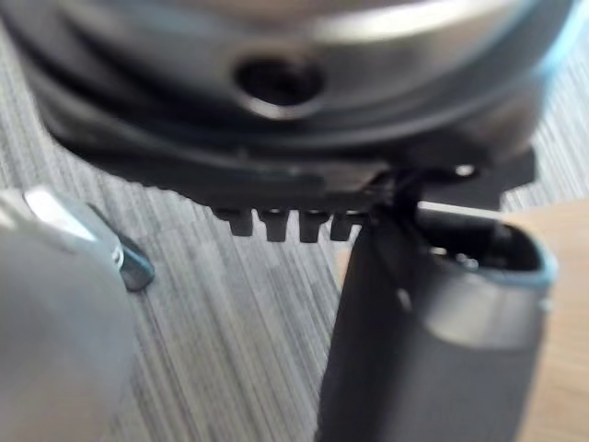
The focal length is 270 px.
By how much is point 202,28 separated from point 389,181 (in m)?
0.039

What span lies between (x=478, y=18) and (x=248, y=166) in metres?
0.036

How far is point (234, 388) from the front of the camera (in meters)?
0.561

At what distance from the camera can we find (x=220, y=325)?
553 millimetres

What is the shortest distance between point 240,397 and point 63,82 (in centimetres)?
63.3

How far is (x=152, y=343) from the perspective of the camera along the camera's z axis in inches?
20.14

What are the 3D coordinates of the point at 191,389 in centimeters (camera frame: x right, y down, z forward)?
(-22.0, 29.2, 53.3)

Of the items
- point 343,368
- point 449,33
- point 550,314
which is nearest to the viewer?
point 449,33

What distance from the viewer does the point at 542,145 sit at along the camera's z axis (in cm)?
84.6

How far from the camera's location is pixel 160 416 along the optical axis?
51.3 cm

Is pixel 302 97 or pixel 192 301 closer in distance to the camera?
pixel 302 97

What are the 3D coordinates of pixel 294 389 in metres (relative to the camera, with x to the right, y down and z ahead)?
(-0.024, 0.333, 0.604)

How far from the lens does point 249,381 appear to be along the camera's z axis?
22.51 inches

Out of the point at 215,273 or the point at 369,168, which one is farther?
the point at 215,273

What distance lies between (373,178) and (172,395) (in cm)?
62.1

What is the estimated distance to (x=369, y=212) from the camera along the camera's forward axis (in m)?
0.061

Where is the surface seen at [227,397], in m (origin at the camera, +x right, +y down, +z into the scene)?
(-0.157, 0.322, 0.556)

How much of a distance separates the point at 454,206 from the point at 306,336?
0.609m

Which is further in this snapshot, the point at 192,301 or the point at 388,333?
the point at 192,301

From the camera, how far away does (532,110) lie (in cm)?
4.2

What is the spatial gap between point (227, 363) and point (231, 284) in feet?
0.516

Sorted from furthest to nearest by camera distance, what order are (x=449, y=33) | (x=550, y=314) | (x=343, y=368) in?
(x=550, y=314) → (x=343, y=368) → (x=449, y=33)

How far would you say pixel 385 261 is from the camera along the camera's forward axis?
0.050 metres
